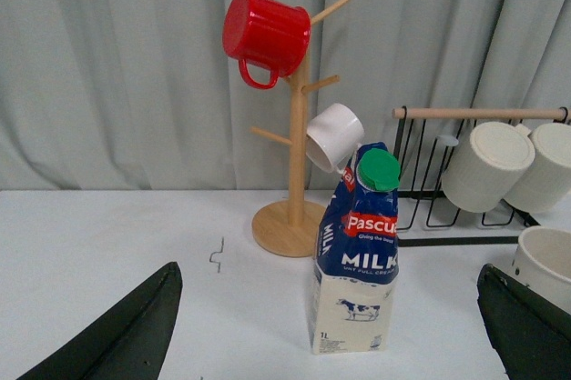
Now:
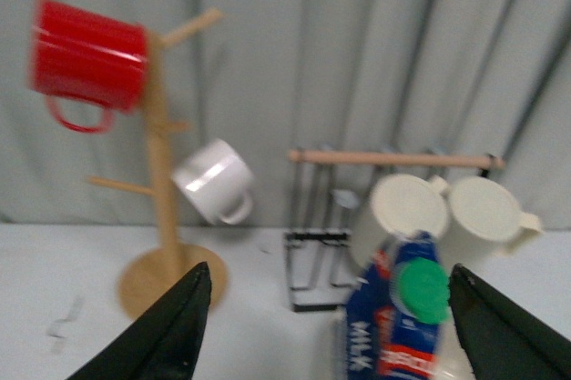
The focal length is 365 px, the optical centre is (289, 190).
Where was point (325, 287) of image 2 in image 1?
[419, 229]
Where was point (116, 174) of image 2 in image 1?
[243, 140]
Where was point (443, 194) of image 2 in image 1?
[527, 134]
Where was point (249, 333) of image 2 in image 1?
hidden
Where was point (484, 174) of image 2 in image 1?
[558, 122]
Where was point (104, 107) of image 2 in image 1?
[275, 70]
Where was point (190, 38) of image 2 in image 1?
[320, 20]
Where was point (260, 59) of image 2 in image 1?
[369, 36]
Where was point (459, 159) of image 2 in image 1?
[538, 111]
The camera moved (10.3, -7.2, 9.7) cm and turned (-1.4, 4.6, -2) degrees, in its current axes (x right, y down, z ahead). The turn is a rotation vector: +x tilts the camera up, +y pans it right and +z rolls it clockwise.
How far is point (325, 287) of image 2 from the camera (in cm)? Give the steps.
Same point in image 1: (419, 229)
Lens distortion: small
Corrected for the turn = (419, 229) rotated by (1.4, -4.6, 2) degrees = (385, 223)
Disparity in y = 223 - 287 = -64 px
Pixels from centre = 223 - 190 = 33 px
Depth = (focal length · move down - pixels from centre · move ahead) / disparity = (365 · (-7.2) - 33 · 9.7) / (-64) = (-2628 - 320.1) / (-64) = -2948.1 / (-64) = 46.1 cm
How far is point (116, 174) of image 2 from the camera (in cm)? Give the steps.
Same point in image 1: (243, 140)
Lens distortion: small
Corrected for the turn = (243, 140) rotated by (1.4, -4.6, 2) degrees = (215, 128)
Disparity in x = 215 - 116 = 99 px
Pixels from centre = 215 - 289 = -74 px
Depth = (focal length · move right - pixels from centre · move ahead) / disparity = (365 · 10.3 - (-74) · 9.7) / 99 = (3759.5 - (-717.8)) / 99 = 4477.3 / 99 = 45.2 cm
